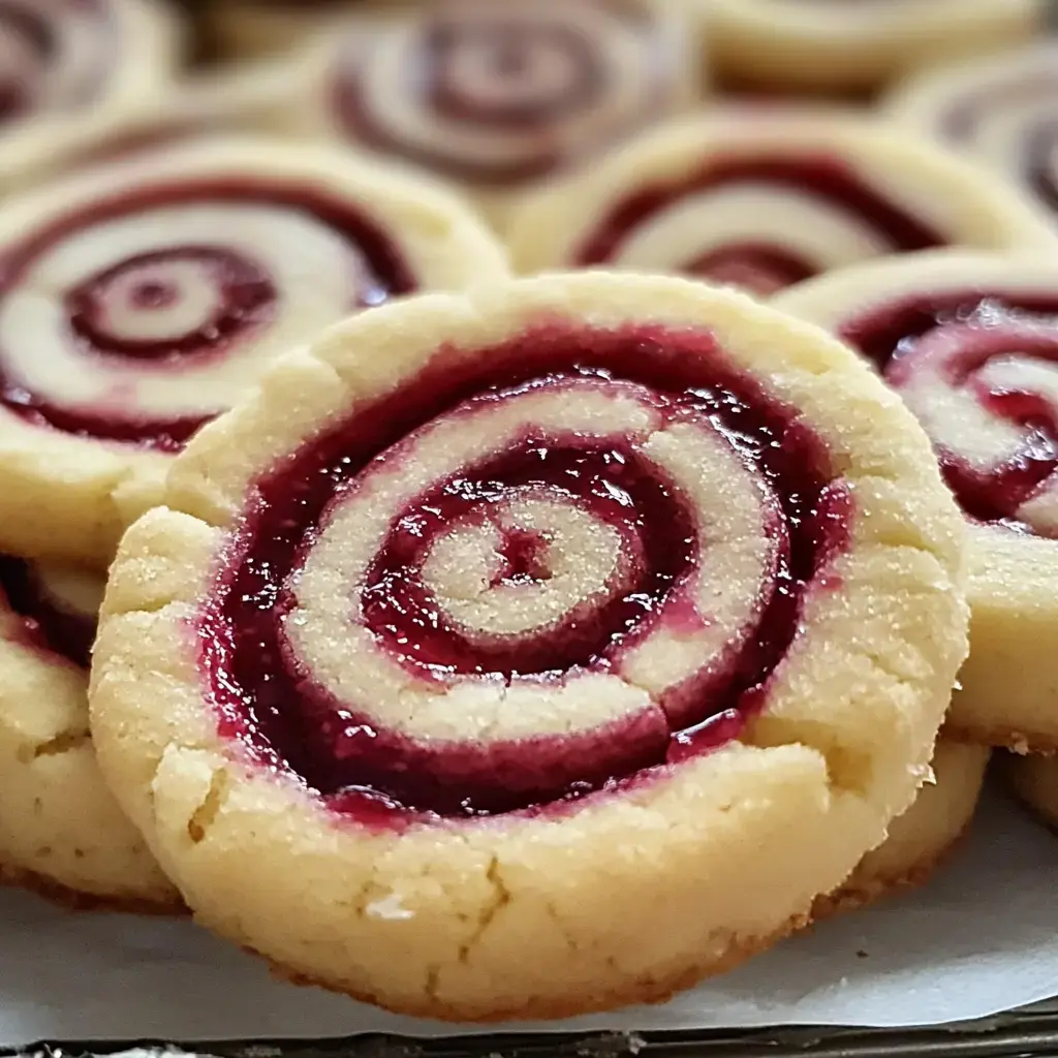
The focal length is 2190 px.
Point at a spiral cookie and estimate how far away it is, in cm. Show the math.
Location: (530, 648)
Endpoints: (112, 775), (956, 515)
Size in pixels = √((956 − 112)² + (775 − 515)²) = 883 px
Real size ≈ 6.3 cm
Distance from the camera = focal length × real size ÷ size in pixels = 2190 × 6.3 ÷ 883 = 15.6 cm
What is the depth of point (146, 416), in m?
0.182
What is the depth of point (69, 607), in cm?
17.5
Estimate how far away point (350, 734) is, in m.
0.153
